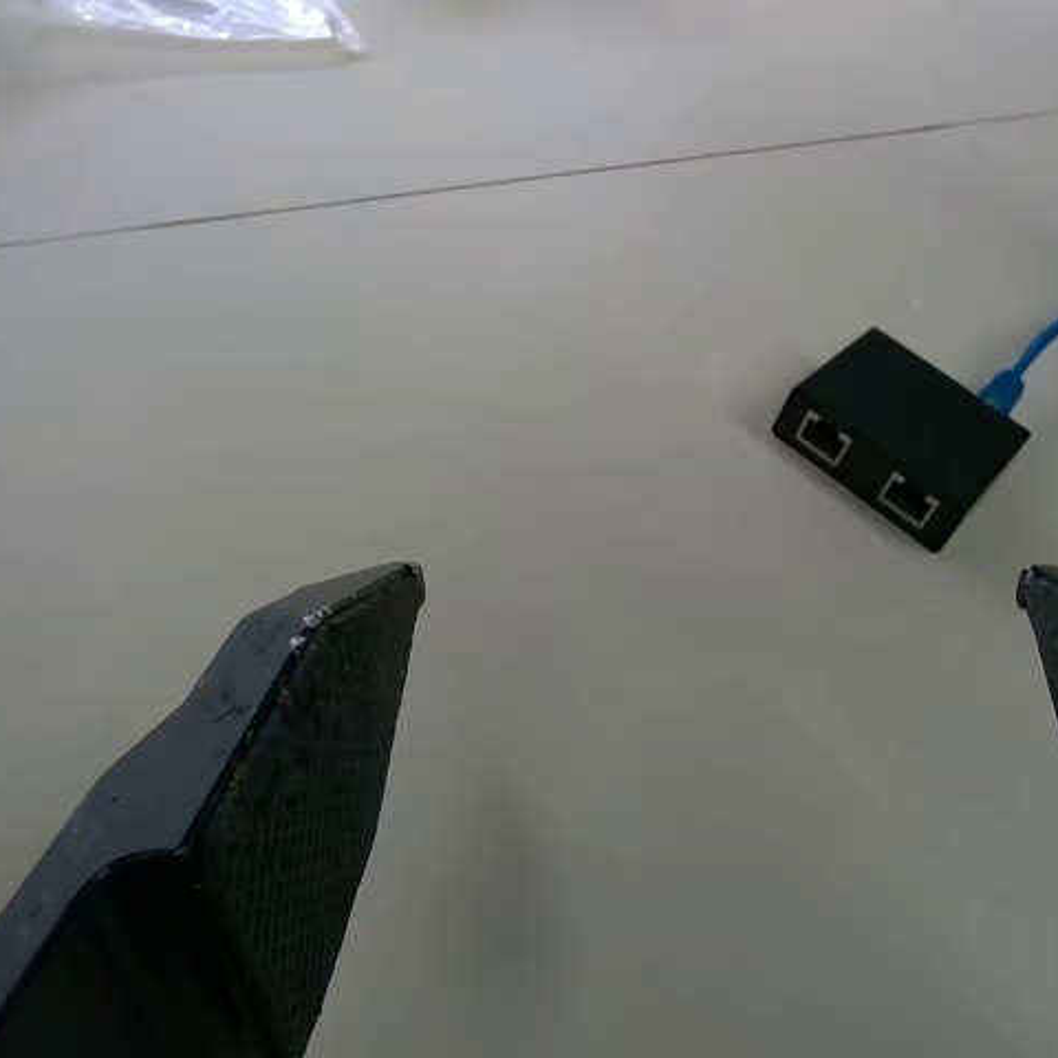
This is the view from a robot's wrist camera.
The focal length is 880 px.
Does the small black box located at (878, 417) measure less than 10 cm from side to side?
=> yep
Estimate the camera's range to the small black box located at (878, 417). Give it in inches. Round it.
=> 9
